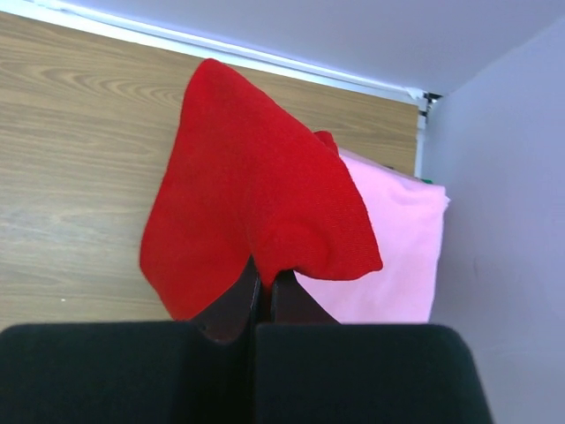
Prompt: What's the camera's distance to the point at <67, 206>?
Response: approx. 0.402 metres

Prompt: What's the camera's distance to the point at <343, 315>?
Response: approx. 0.352 metres

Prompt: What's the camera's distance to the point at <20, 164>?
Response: approx. 0.397 metres

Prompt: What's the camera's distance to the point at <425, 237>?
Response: approx. 0.382 metres

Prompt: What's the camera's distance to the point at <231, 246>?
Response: approx. 0.160 metres

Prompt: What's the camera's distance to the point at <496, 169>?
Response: approx. 0.403 metres

